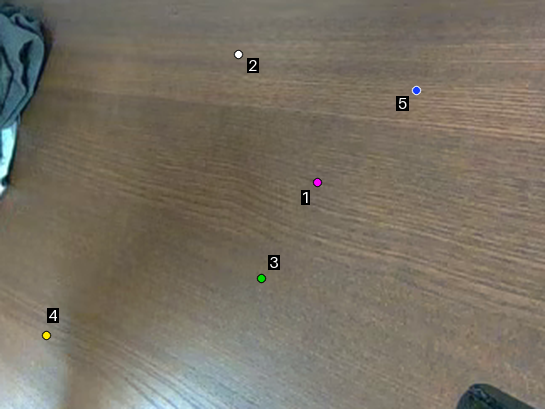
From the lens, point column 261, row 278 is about 42.7cm away.
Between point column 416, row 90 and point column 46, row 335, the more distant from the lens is point column 46, row 335.
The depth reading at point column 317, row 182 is 42.1cm.
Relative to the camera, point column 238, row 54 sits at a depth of 49.2cm.
